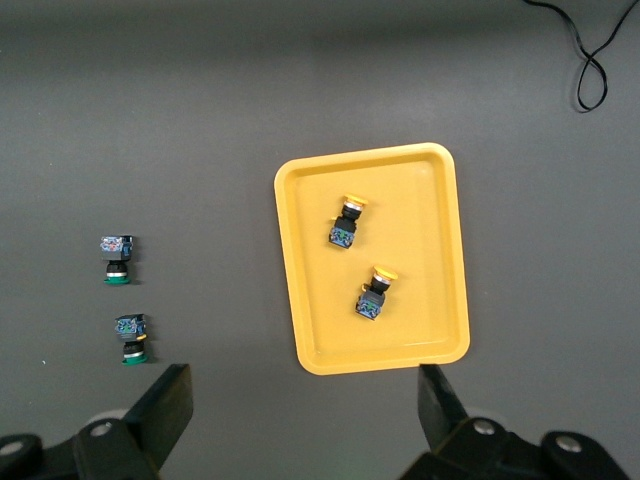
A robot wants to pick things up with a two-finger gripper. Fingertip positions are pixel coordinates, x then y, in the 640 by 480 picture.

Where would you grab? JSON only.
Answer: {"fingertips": [[331, 214], [363, 226]]}

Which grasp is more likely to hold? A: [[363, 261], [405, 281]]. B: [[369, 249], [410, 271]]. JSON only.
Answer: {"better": "A", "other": "misses"}

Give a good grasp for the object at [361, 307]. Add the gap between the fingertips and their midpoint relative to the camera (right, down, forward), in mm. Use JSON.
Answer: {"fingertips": [[356, 282], [389, 297]], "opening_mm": 58, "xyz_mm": [79, 76, 609]}

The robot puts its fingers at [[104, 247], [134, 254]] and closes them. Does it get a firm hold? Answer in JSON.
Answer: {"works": true}

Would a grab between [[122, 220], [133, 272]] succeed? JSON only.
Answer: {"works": false, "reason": "finger_hits_object"}

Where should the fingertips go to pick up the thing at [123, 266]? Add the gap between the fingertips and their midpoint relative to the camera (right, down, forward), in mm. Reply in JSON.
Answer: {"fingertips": [[100, 256], [139, 262]], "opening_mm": 66, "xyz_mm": [-332, 29, 631]}

